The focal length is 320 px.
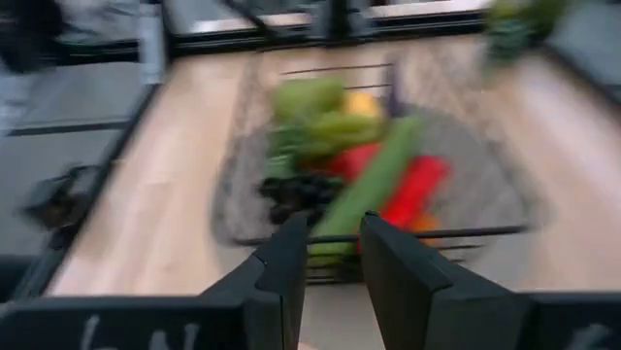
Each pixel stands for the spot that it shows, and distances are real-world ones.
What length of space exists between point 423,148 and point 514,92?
0.214 metres

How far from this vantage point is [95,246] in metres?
0.360

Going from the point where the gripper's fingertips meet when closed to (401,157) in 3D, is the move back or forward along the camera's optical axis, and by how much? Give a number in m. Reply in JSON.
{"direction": "forward", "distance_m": 0.184}

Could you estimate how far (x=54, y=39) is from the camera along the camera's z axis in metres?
0.656

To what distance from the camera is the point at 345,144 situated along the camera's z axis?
343 mm

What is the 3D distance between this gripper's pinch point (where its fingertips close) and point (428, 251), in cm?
3.8

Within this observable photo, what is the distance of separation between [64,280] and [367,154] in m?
0.349

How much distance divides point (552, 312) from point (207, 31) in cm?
79.9

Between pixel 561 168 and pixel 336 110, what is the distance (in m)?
0.297

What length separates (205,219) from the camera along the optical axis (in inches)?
14.68

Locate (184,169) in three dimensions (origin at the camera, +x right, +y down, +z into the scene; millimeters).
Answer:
(-177, -6, 435)

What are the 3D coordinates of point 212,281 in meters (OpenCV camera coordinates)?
(-0.101, 0.109, 0.317)

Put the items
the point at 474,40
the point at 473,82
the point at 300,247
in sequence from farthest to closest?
the point at 474,40 → the point at 473,82 → the point at 300,247

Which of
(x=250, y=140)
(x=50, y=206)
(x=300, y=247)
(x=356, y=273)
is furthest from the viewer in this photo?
(x=250, y=140)

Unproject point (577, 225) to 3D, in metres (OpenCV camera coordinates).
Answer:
(0.290, 0.055, 0.338)

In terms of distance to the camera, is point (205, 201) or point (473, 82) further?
point (473, 82)

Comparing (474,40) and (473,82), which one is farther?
(474,40)

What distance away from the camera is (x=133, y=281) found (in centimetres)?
32.5

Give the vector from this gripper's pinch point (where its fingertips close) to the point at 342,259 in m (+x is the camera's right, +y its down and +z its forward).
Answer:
(0.015, 0.055, 0.161)

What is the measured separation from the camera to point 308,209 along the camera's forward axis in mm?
295

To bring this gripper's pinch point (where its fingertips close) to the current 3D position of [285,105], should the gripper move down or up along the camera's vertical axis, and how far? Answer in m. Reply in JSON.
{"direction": "up", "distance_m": 0.096}

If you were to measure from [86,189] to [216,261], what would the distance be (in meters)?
0.224

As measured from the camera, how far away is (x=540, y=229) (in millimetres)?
337

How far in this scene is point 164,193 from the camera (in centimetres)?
40.9

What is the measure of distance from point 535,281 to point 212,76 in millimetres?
588

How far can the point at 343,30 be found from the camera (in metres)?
0.643

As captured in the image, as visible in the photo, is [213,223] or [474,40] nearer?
[213,223]
